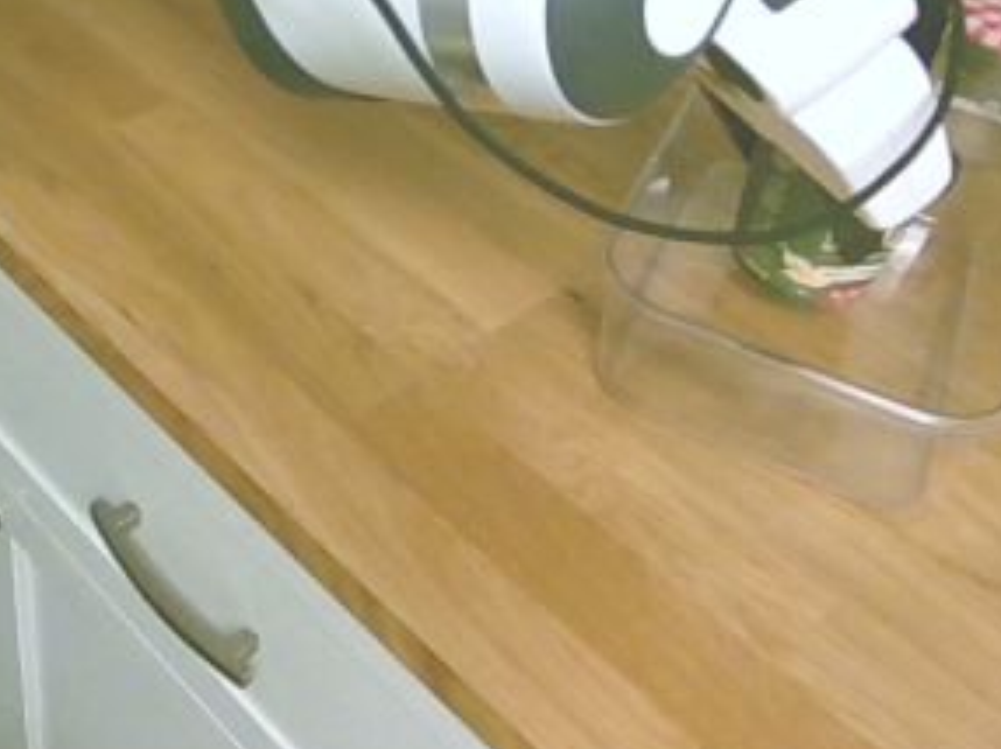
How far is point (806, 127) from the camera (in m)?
0.502
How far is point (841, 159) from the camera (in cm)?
50.1
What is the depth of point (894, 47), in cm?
49.6
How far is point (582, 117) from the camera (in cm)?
43.4
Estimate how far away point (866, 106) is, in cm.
49.5
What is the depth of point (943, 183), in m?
0.523
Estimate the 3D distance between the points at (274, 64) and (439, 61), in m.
0.079
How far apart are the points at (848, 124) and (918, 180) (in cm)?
4.4
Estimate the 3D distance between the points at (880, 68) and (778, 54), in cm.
4.1
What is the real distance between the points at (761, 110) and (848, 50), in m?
0.094
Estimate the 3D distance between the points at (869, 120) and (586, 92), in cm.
13.8
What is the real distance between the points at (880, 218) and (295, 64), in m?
0.231
